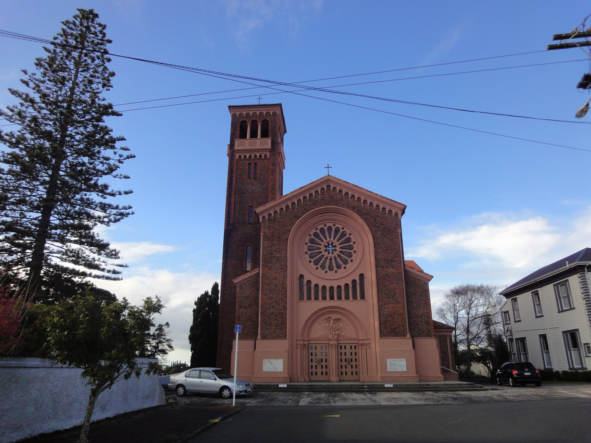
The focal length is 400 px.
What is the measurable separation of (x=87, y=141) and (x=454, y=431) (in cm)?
2326

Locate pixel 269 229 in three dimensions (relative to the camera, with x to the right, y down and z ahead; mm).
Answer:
(-1710, 556, 26578)

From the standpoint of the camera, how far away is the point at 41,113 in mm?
22625

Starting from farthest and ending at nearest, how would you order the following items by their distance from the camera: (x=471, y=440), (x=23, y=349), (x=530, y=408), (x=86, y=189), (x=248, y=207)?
1. (x=248, y=207)
2. (x=86, y=189)
3. (x=530, y=408)
4. (x=23, y=349)
5. (x=471, y=440)

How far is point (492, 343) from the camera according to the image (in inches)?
1613

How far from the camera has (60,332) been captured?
838 centimetres

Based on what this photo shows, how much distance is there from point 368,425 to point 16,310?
9.85 m

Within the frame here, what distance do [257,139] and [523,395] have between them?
83.6 feet

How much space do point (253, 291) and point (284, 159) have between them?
1653 cm

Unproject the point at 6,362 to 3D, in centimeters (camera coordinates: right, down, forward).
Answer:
(-634, 310, 877)

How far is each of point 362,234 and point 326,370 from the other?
8859 mm

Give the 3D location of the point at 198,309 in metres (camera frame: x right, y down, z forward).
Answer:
(-8.04, 7.36, 33.16)

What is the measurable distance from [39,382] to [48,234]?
46.8 ft

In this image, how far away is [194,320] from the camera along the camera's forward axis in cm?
3275

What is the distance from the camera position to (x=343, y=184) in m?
27.0

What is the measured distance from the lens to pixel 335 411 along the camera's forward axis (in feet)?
45.7

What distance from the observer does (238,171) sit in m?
33.1

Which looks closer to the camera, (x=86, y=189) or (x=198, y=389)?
(x=198, y=389)

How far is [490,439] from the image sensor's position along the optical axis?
351 inches

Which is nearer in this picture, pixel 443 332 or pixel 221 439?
pixel 221 439

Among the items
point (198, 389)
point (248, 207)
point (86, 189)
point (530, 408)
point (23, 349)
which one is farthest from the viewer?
point (248, 207)

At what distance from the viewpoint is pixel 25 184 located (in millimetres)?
21547

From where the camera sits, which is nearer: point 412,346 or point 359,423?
point 359,423
